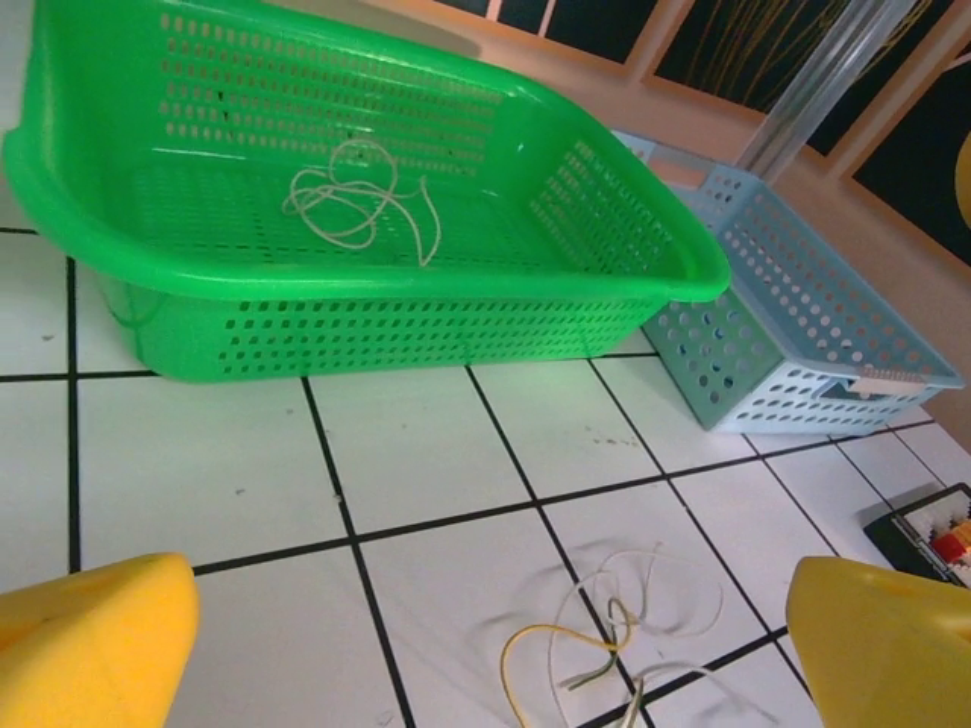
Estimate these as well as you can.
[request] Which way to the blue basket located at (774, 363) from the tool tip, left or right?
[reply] right
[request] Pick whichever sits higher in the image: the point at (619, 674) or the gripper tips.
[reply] the gripper tips
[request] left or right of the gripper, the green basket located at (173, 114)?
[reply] left
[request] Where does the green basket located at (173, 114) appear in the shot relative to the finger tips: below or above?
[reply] above
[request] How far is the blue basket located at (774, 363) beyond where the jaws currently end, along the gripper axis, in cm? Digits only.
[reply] 25.8
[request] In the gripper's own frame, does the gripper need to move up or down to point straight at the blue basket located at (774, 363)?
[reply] down
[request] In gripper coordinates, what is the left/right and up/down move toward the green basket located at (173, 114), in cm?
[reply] left: 19.7, up: 4.9
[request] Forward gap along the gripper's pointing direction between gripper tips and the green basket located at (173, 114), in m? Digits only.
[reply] 0.334
